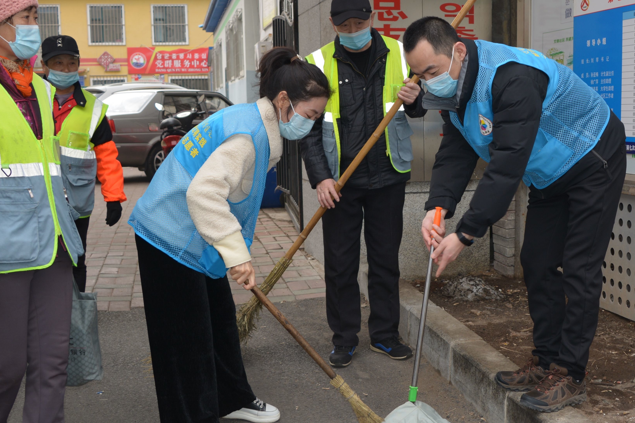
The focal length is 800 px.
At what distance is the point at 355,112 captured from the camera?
4.64 metres

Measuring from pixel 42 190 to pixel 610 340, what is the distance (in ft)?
9.92

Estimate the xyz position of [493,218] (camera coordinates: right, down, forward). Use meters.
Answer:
(0.69, 0.03, 3.11)

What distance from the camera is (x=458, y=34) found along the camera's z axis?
5143 mm

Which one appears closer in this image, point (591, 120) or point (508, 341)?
point (591, 120)

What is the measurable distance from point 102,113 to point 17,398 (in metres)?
1.82

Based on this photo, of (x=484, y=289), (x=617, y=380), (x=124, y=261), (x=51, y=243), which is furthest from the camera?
(x=124, y=261)

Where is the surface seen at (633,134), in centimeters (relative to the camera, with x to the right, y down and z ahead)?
(177, -43, 438)

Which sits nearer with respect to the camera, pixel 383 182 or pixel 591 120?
pixel 591 120

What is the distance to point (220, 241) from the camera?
314cm

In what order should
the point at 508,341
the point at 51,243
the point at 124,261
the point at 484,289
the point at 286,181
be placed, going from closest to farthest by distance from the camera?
1. the point at 51,243
2. the point at 508,341
3. the point at 484,289
4. the point at 124,261
5. the point at 286,181

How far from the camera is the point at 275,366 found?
4755 mm

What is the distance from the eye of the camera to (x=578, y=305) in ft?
10.8

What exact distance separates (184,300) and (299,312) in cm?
247

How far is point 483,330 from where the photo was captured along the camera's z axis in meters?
4.66

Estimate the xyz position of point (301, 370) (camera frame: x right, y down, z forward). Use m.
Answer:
(-0.09, 0.93, 4.67)

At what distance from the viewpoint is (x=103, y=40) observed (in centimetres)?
4135

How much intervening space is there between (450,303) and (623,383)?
1.76 metres

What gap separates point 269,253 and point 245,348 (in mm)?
2775

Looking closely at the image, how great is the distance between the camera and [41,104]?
128 inches

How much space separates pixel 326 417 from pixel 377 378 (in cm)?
57

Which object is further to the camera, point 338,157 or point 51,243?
point 338,157

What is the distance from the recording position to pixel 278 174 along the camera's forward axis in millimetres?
11232
